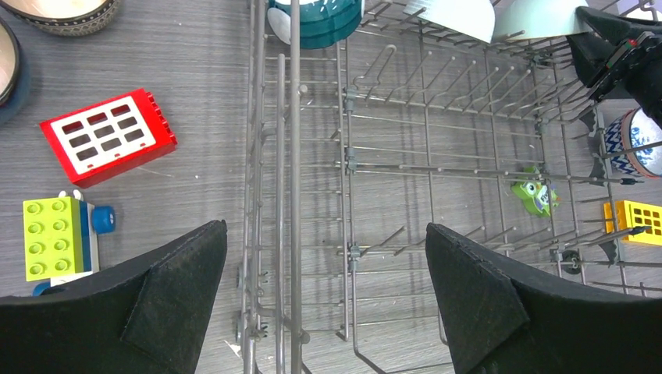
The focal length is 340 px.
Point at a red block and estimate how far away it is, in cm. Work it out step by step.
Location: (113, 135)
Edge pixels: (96, 104), (124, 171)
Apparent size = √((124 - 96)² + (171 - 104)²) = 73 px
Actual size ≈ 6.9 cm
Distance = focal length · actual size / apparent size = 340 · 6.9 / 73 = 32.1 cm
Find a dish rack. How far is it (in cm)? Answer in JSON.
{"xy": [405, 118], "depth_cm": 46.8}
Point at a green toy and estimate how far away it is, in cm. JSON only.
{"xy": [529, 190], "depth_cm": 49.3}
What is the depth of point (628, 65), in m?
0.354
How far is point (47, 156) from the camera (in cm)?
33.2
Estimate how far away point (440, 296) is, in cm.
12.8
